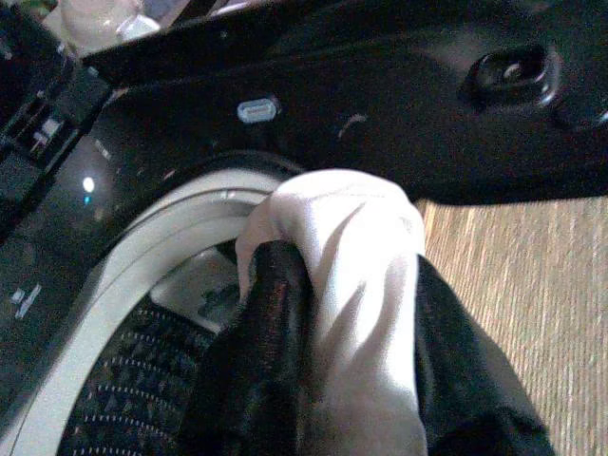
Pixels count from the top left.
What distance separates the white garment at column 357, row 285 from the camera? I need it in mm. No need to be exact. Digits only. 71
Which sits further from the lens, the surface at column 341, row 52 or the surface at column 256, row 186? surface at column 256, row 186
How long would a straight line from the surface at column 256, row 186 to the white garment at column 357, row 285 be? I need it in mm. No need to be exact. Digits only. 288
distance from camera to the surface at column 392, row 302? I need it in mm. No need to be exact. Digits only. 68
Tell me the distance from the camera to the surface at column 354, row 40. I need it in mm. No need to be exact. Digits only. 239
